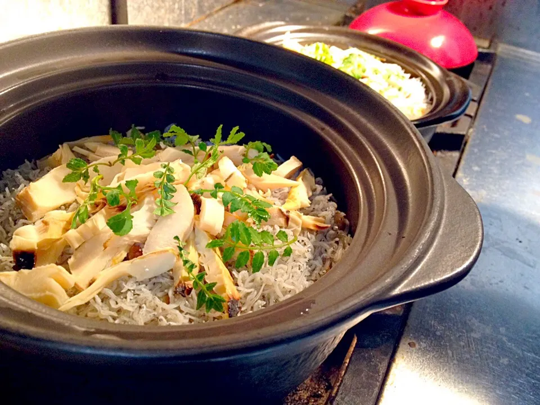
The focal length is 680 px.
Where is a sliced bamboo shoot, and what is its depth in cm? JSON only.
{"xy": [124, 269], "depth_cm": 43.0}
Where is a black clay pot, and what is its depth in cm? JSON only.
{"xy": [392, 52], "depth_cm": 77.4}
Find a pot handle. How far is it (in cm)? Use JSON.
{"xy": [448, 247], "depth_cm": 40.0}
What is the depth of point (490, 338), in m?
0.527
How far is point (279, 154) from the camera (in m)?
0.563
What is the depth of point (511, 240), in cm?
61.5
